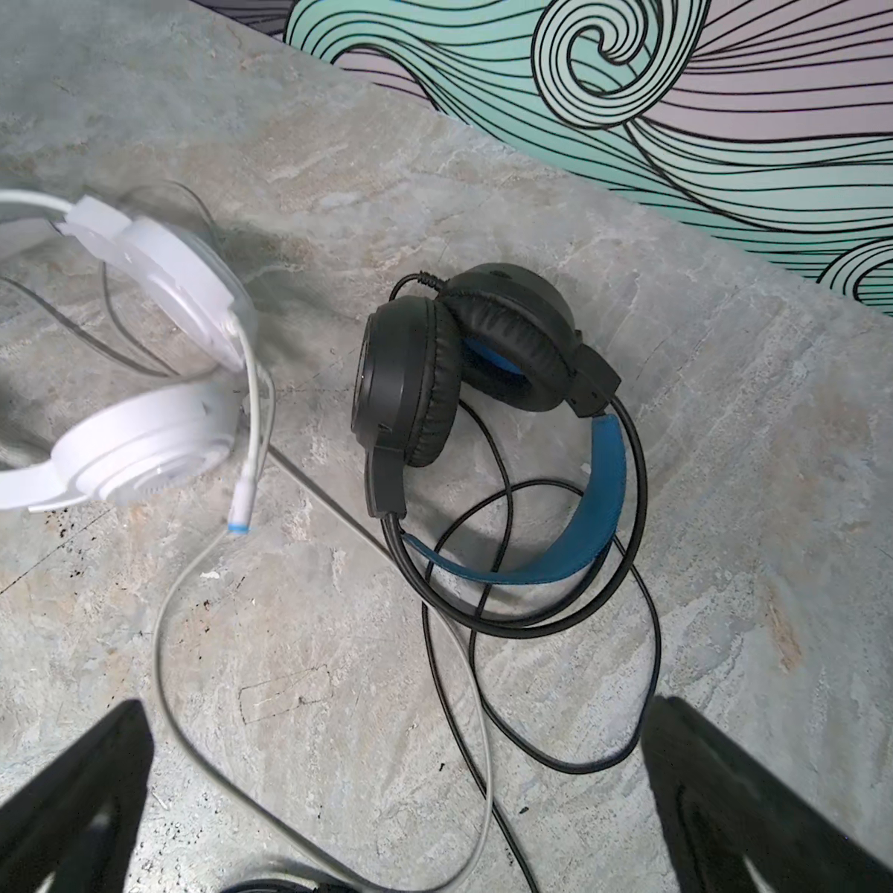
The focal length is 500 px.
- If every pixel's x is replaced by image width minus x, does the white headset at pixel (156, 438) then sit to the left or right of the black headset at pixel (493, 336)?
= right
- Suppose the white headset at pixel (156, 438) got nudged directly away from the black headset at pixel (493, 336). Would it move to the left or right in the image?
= left
